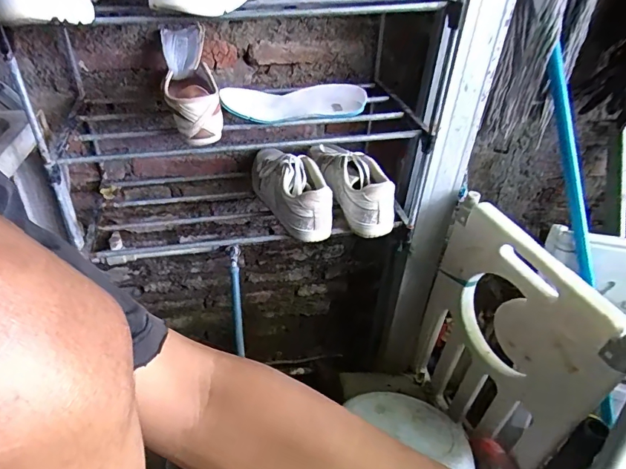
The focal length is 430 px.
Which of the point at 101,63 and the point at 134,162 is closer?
the point at 101,63

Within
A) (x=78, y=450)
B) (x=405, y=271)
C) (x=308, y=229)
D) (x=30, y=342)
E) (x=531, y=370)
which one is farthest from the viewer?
(x=405, y=271)

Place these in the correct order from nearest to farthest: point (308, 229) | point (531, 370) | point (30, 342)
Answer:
point (30, 342) < point (308, 229) < point (531, 370)

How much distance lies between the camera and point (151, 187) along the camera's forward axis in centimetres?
87.5

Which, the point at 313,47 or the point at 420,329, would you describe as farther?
the point at 420,329

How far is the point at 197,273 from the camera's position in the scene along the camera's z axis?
1.047 m

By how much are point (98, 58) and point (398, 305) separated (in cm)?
86.9

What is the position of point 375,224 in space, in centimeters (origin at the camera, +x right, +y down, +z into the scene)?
(10.2, -1.7, 72.9)

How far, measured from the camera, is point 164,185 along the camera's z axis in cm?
88.4

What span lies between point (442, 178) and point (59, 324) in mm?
826

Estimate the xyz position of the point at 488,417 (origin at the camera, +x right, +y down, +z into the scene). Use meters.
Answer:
(0.371, 0.392, 0.953)

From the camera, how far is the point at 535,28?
785mm

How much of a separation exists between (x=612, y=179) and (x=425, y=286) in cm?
54.2

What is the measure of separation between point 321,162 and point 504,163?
460 millimetres

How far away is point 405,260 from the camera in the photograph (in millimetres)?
1053

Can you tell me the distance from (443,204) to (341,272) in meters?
0.357

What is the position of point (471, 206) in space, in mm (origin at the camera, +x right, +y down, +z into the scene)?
(301, -54, 854)

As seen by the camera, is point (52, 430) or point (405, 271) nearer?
point (52, 430)

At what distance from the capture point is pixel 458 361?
1.036 meters

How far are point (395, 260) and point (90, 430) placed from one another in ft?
3.182

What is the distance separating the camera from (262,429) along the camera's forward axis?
0.288m

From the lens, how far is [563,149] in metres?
1.022

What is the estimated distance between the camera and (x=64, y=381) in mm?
124
